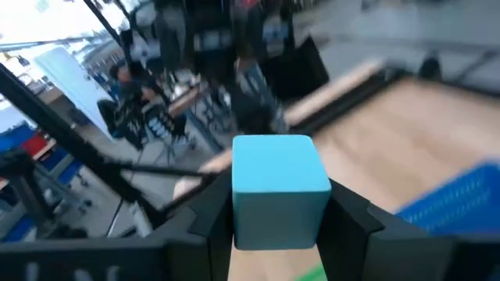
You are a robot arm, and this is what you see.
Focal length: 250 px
1. Do you know how far the fingertips are from the block seen at 282,187?
3.3 cm
